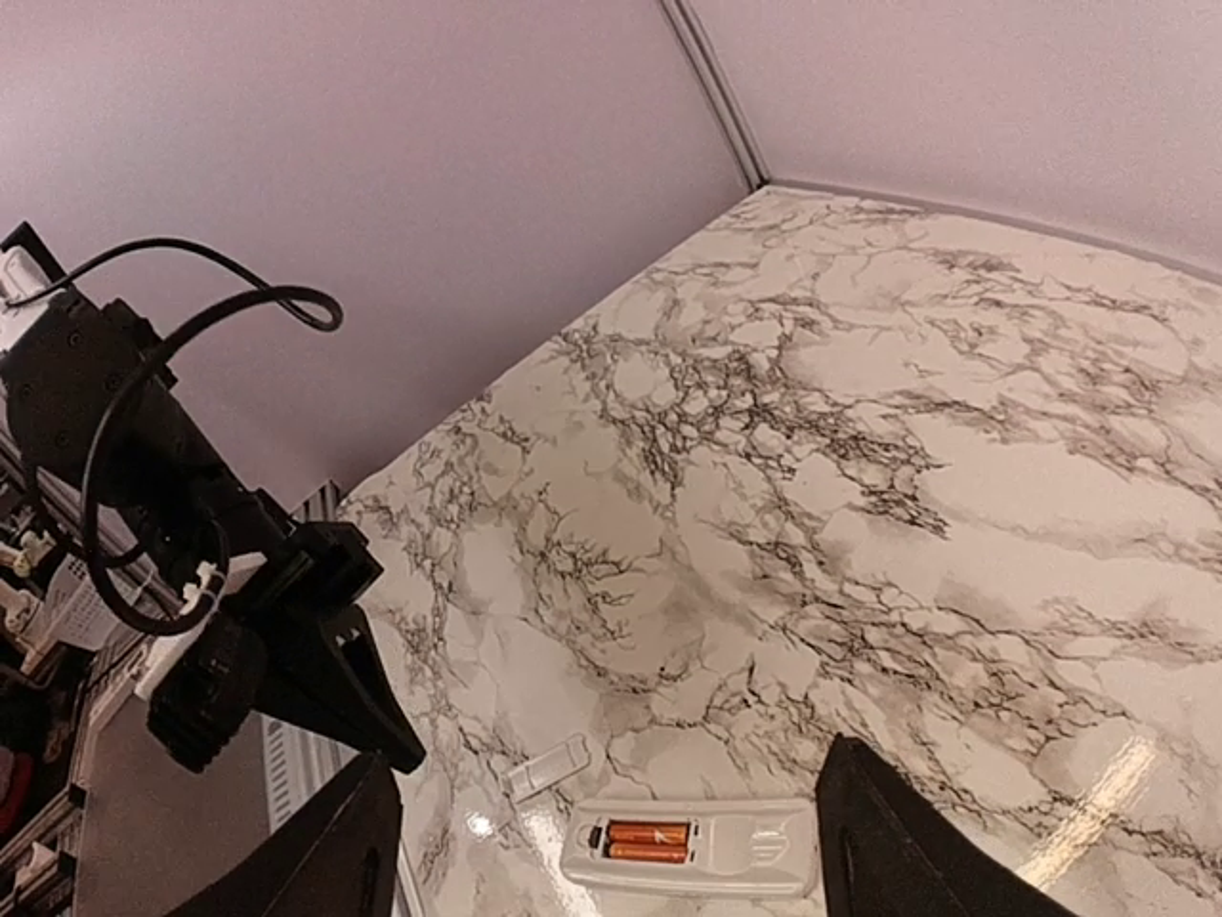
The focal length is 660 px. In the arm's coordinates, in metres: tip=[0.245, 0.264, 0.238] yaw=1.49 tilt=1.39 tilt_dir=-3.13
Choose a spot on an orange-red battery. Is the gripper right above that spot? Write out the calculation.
Orange-red battery: pixel (621, 831)
Where the gripper would land: below the picture
Gap right in the picture ≈ -0.096 m
Gap up in the picture ≈ 0.072 m
Picture right, in the arm's axes = (cos(yaw), sin(yaw)) = (cos(1.49), sin(1.49)) = (0.081, 0.997)
Picture up, in the arm's axes = (-sin(yaw), cos(yaw)) = (-0.997, 0.081)
Move = gap right * picture right + gap up * picture up = -0.096 * (0.081, 0.997) + 0.072 * (-0.997, 0.081) = (-0.080, -0.090) m
Target = tip + move = (0.245, 0.264) + (-0.080, -0.090) = (0.165, 0.174) m
Distance to move = sqrt((-0.080)^2 + (-0.090)^2) = 0.120 m
Lined up (within 0.02 m)? 0.120 >= 0.02, so no
